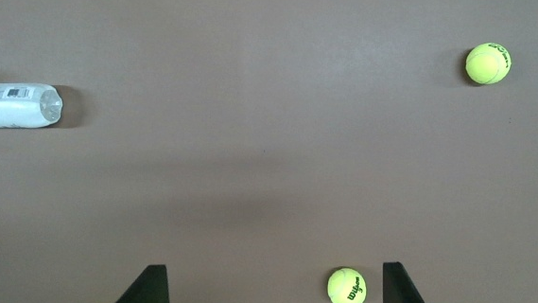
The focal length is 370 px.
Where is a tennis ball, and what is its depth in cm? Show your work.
Pixel: (488, 62)
Opposite edges: (488, 43), (488, 83)
Apparent size = 83 - 43 = 40 px
Real size ≈ 6.4 cm
Distance = focal length · real size / apparent size = 370 · 6.4 / 40 = 59.2 cm
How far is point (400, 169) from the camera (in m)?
0.652
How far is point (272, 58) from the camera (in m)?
0.635
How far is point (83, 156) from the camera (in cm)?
65.8
